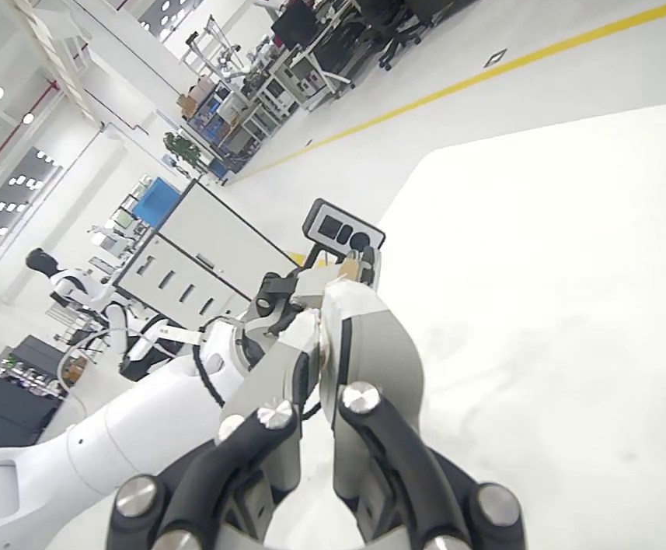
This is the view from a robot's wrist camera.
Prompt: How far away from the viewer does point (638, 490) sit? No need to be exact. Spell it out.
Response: twenty-two centimetres

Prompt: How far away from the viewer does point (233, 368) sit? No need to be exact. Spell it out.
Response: thirty-two centimetres

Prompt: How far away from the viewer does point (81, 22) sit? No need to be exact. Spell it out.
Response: four hundred two centimetres

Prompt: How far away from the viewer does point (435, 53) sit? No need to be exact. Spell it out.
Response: three hundred nineteen centimetres

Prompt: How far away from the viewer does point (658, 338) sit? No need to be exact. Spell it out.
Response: twenty-seven centimetres

